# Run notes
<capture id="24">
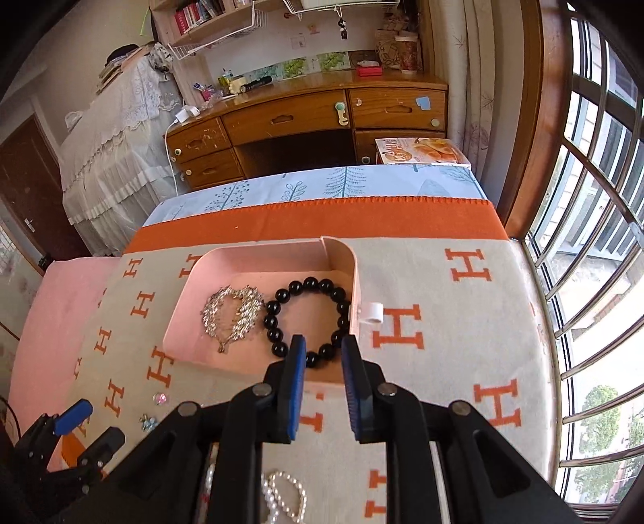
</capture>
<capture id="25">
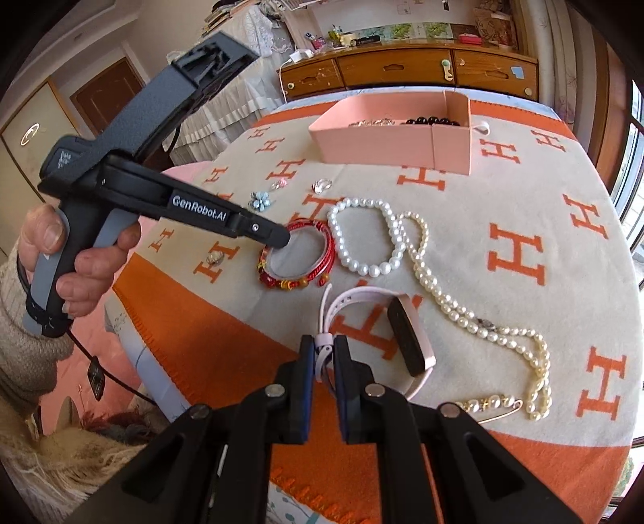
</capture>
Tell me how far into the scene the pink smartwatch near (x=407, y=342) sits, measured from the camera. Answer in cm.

roughly 11.9 cm

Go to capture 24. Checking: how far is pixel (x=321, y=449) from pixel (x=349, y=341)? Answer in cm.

roughly 12.2 cm

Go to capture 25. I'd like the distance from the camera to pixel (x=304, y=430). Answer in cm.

roughly 6.5 cm

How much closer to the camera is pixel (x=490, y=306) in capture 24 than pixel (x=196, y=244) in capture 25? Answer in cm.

7.1 cm

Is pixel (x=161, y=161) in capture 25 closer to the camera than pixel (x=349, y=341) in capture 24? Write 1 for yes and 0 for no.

0

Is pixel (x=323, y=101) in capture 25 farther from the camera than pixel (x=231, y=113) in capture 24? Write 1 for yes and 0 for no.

0

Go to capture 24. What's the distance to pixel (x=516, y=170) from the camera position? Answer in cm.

roughly 49.3 cm

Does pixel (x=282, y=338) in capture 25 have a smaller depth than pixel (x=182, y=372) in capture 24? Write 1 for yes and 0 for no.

1

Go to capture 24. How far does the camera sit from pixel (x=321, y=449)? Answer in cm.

roughly 16.2 cm

